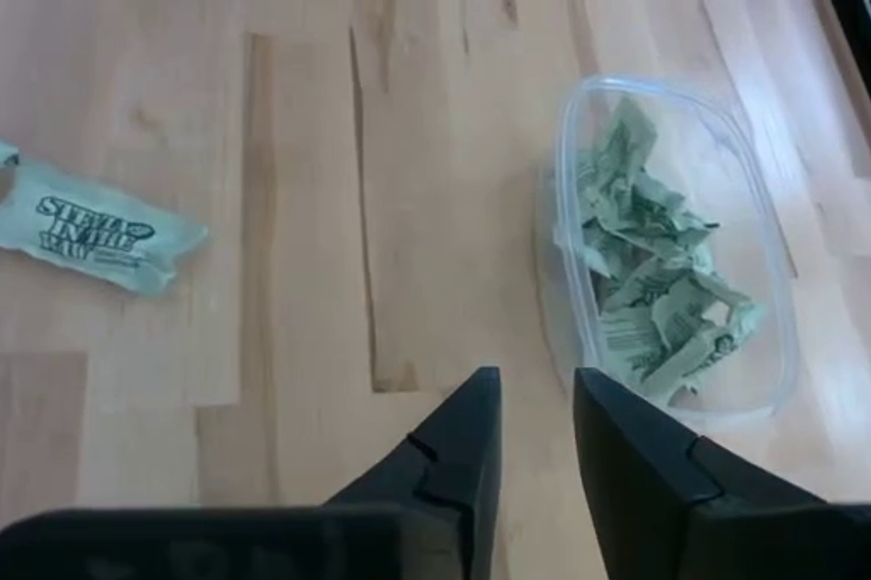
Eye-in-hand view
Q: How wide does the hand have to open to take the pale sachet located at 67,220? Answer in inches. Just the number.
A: 1.2
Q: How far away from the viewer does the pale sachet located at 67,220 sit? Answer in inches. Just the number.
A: 6.9
